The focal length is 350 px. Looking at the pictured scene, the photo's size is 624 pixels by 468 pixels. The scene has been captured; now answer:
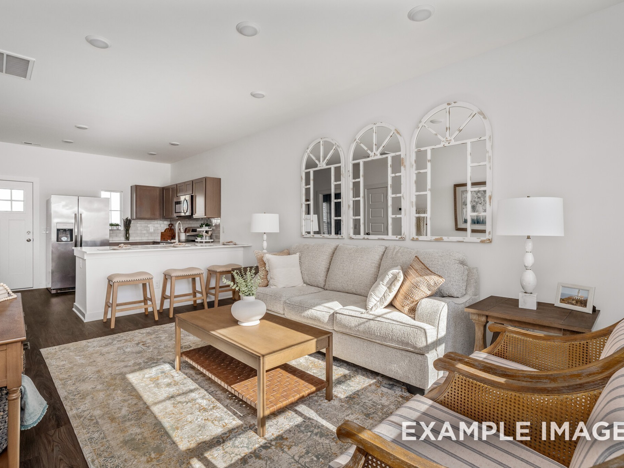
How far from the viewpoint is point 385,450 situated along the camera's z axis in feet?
3.14

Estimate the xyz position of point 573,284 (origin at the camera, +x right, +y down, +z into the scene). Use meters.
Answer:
(1.89, 0.36, 2.57)

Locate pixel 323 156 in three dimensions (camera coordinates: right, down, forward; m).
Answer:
(0.14, -0.98, 4.43)

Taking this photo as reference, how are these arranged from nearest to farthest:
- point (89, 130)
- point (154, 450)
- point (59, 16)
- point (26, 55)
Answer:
point (154, 450)
point (59, 16)
point (26, 55)
point (89, 130)

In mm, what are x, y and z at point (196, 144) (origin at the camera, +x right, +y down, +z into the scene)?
(-2119, -1621, 6286)

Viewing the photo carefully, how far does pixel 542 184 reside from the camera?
2.76 metres

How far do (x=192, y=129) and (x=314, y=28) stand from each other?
3.27m

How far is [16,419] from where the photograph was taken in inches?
58.5

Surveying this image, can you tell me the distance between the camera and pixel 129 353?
10.4 feet

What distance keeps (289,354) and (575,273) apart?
2190 mm

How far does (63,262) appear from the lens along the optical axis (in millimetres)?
6165

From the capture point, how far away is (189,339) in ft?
11.5

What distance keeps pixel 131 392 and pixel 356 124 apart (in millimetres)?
3422

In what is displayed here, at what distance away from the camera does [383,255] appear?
11.5 ft

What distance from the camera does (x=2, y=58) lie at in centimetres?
297

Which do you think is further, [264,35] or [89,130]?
[89,130]

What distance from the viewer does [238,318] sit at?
98.3 inches

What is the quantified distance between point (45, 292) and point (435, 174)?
674cm

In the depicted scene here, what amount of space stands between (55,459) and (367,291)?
256cm

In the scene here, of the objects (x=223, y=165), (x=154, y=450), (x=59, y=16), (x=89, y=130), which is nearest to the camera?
(x=154, y=450)

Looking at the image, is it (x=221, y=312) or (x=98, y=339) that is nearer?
(x=221, y=312)

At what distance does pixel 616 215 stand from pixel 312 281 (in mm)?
2667

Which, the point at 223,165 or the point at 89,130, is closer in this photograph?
the point at 89,130
